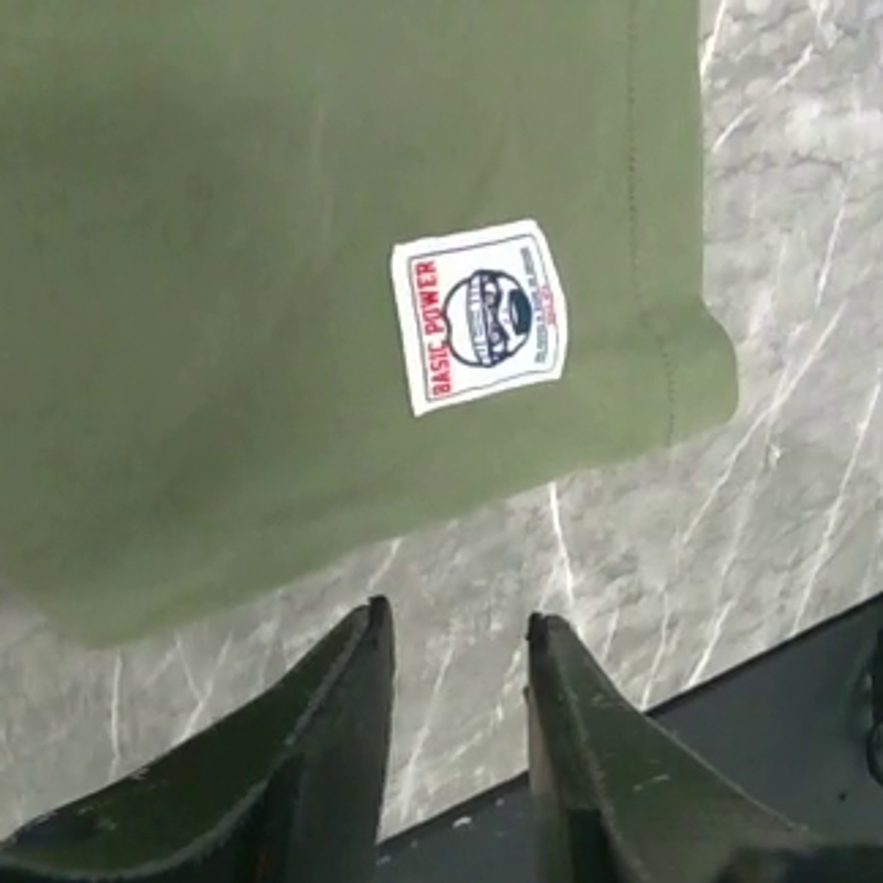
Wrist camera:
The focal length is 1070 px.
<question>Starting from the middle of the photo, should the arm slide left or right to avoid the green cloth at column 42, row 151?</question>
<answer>Right</answer>
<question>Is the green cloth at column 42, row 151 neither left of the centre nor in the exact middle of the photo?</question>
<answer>No</answer>
